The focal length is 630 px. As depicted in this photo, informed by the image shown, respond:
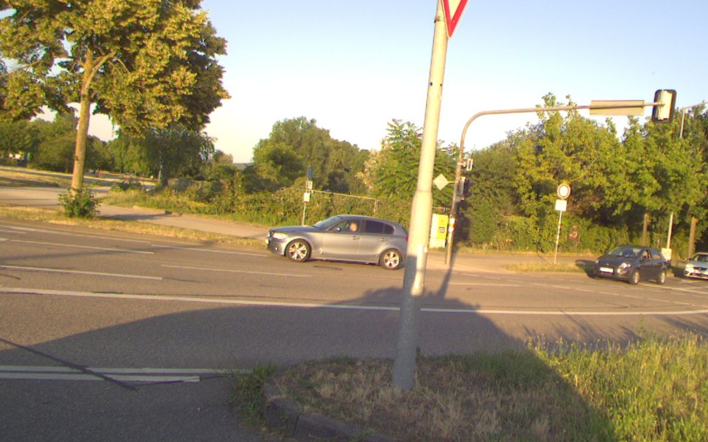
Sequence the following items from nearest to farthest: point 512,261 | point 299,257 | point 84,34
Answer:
point 299,257
point 84,34
point 512,261

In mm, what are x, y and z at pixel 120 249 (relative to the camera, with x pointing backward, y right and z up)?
(-15621, -5374, -635)

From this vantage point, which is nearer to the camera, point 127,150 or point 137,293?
point 137,293

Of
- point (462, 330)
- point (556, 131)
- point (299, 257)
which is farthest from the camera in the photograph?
point (556, 131)

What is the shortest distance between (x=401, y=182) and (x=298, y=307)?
22436 mm

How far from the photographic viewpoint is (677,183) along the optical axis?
30.2m

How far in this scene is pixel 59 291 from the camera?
887 centimetres

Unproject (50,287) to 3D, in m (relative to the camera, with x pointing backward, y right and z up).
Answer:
(-9.19, -4.06, -0.86)

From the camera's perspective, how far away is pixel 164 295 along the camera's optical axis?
936 cm

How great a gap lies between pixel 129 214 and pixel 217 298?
17.9 meters

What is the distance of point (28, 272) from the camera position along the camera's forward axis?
405 inches

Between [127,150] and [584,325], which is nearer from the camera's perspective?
[584,325]

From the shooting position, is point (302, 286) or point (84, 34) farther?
point (84, 34)

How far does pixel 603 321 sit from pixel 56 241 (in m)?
12.3

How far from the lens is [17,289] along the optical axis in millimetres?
8714

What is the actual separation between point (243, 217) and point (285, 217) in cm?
240

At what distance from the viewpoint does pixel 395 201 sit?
31386 millimetres

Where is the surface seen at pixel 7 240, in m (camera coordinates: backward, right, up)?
(-14.71, -7.35, -0.39)

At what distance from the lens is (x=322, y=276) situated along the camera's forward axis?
14.5 meters

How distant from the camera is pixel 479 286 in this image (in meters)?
16.1

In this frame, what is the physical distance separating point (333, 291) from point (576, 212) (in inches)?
1224

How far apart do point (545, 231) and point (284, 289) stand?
24.1 meters

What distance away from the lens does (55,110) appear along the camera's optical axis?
22.5m
